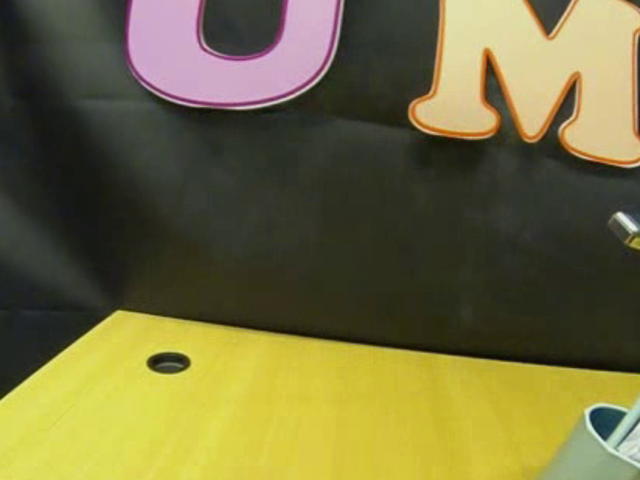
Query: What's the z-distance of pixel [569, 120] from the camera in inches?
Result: 24
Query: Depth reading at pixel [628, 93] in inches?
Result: 23
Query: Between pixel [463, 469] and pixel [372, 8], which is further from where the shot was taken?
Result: pixel [372, 8]
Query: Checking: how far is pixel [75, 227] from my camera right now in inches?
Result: 25
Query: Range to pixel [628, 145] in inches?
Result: 24
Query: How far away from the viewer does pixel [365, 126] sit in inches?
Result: 24
